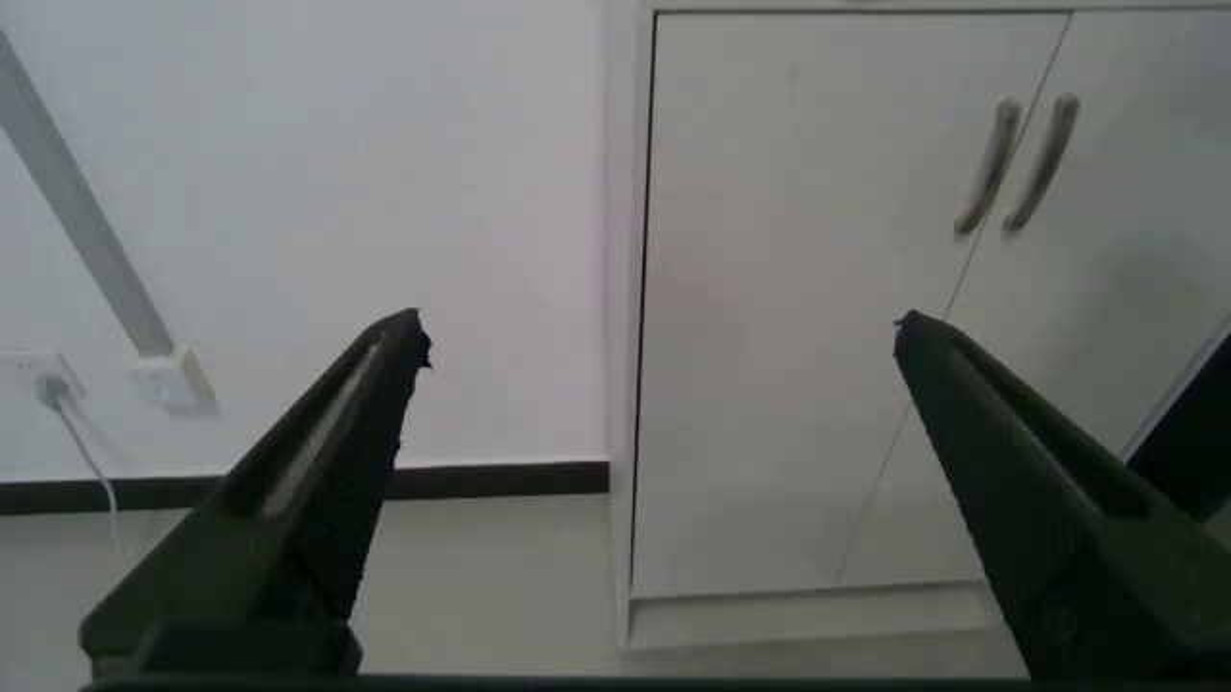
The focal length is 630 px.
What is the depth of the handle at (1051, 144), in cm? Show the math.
Real span ≈ 8.5 cm
Opposite edges: (1016, 229), (1073, 95)
Span in the image = √((1073 − 1016)² + (229 − 95)²) = 146 px
Distance = focal length × real span / span in the image = 630 × 8.5 / 146 = 36.7 cm
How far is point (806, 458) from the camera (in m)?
0.550
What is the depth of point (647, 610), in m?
0.790
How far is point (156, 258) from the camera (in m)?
0.650
